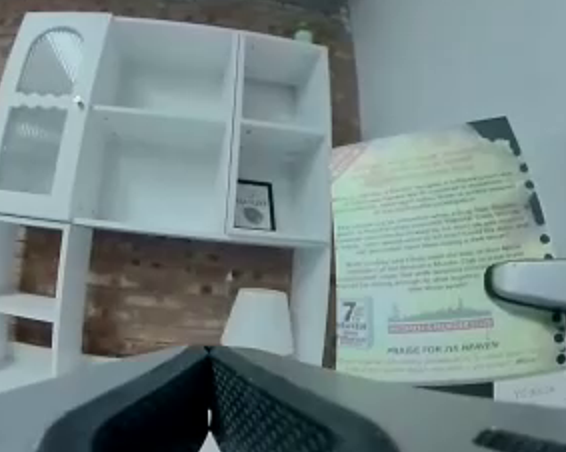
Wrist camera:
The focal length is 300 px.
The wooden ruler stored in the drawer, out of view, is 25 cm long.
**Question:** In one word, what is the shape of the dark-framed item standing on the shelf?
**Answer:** Rectangular

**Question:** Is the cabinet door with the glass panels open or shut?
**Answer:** The cabinet door is shut.

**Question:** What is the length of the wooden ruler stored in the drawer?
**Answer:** 25 cm

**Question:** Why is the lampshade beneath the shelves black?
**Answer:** The lampshade is white, not black.

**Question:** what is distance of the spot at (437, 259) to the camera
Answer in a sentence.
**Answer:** The z-distance from the camera to the spot at (437, 259) is 23.0 centimetres.

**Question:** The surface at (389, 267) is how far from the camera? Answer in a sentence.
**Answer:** The picture puts the surface at (389, 267) at a depth of 24.1 centimetres.

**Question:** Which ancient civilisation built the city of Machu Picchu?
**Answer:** Machu Picchu was built by the Inca civilisation.

